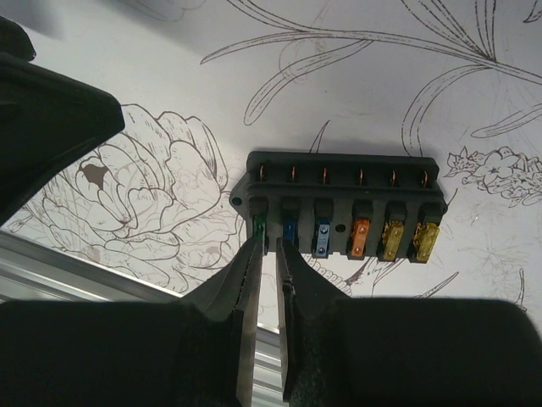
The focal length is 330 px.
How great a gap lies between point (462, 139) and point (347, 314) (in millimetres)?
155

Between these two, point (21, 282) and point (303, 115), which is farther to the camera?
point (21, 282)

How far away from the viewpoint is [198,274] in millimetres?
224

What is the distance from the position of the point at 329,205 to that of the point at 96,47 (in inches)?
5.00

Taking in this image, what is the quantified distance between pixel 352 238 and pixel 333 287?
0.238 feet

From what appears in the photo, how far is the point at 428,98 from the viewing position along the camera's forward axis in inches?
5.89

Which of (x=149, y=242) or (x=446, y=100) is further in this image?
(x=149, y=242)

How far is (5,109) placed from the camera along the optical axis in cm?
8.2

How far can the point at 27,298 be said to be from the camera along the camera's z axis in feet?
0.833

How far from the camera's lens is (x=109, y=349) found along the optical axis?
1.23 inches

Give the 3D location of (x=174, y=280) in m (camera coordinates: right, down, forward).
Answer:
(-0.068, 0.052, 0.229)

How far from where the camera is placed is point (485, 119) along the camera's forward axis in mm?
153

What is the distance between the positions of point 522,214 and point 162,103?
7.82 inches

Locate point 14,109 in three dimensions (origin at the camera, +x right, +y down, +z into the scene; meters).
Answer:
(-0.066, -0.024, 0.084)

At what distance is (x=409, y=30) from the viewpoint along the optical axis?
135 millimetres

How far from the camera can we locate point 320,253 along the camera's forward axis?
16.2cm

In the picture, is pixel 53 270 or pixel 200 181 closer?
pixel 200 181

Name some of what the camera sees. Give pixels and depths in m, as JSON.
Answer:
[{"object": "fuse box", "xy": [339, 208], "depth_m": 0.154}]
